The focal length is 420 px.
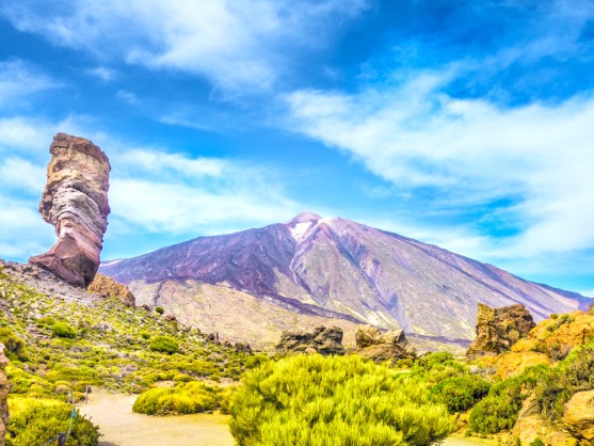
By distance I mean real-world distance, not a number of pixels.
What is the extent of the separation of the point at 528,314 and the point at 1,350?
45.0 meters

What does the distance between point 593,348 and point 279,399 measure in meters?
11.1

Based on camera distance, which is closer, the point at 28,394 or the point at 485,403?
the point at 485,403

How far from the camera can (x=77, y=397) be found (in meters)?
23.2

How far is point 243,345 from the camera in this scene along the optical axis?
176 feet

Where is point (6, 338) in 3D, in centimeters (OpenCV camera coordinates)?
(-1952, 782, 2892)

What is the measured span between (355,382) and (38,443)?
7.89m

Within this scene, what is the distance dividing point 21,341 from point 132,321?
68.3 feet

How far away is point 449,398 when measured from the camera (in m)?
15.4

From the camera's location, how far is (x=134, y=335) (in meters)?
46.4

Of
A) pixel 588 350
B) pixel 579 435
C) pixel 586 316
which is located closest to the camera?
pixel 579 435

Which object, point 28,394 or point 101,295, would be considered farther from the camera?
point 101,295

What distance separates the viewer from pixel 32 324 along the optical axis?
40.5m

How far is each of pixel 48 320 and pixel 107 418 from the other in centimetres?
2818

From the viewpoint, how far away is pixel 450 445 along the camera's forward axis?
12321mm

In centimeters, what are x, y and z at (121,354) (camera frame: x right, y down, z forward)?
(-1592, 1196, 3863)

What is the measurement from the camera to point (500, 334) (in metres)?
38.5

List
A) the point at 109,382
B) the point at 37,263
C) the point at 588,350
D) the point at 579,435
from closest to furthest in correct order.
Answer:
the point at 579,435, the point at 588,350, the point at 109,382, the point at 37,263

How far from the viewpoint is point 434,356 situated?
3353 cm

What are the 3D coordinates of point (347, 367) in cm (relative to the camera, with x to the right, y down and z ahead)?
(120, 346, 1006)

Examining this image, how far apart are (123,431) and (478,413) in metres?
12.8

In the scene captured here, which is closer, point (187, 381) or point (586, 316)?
point (586, 316)

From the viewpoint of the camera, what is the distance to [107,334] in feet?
146
